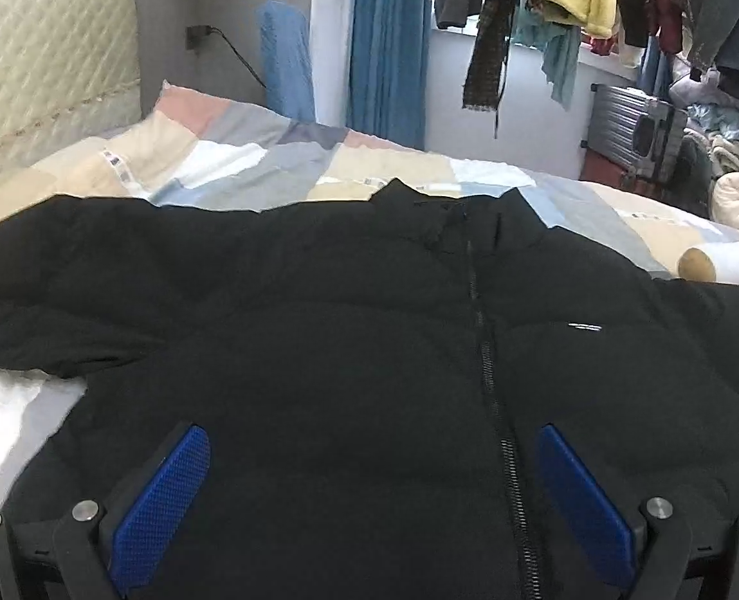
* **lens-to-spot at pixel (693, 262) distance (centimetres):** 42.3
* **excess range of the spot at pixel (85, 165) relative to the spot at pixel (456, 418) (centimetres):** 23.8
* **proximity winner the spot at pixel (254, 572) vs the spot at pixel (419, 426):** spot at pixel (254, 572)
